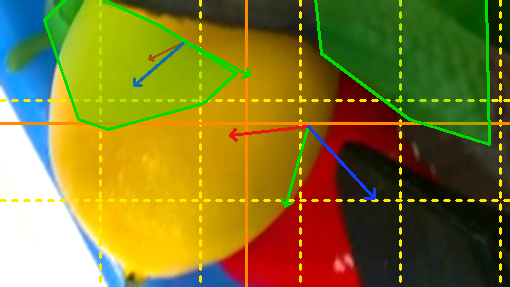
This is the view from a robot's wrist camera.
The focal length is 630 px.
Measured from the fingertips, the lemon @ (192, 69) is 37 mm away.
